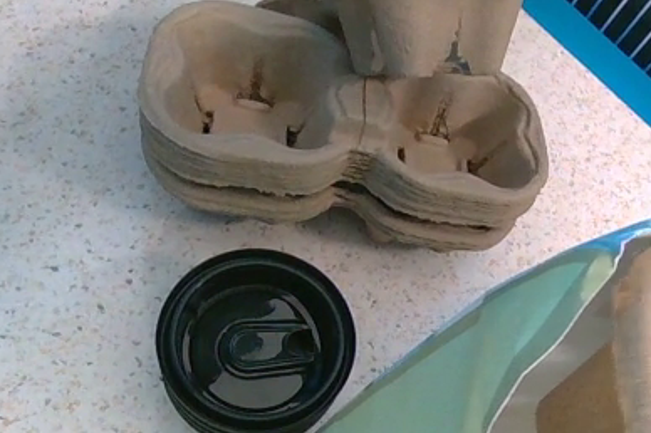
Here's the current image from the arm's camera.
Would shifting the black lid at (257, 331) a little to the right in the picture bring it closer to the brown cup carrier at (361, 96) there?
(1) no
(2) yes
(2) yes

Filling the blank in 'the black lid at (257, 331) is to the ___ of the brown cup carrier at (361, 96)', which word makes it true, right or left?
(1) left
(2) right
(1) left

